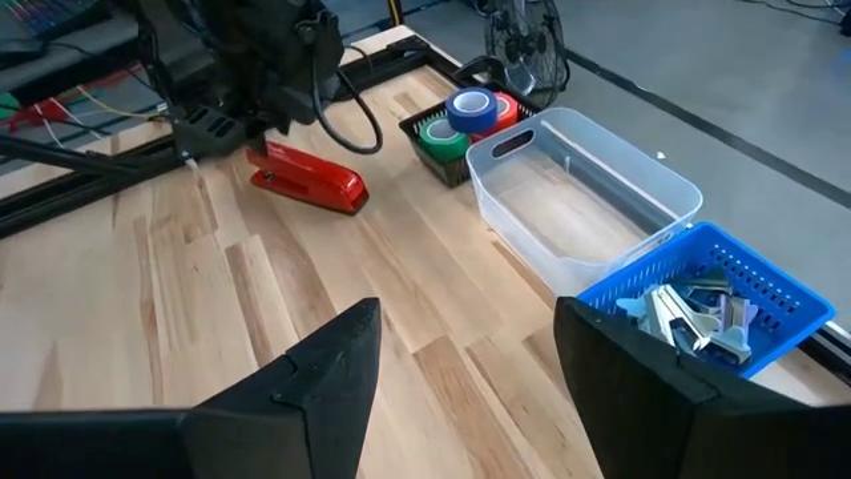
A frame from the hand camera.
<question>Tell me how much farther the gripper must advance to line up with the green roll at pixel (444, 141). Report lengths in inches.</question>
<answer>16.9 inches from the fingertips.</answer>
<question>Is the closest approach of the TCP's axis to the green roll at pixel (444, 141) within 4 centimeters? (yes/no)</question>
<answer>yes</answer>
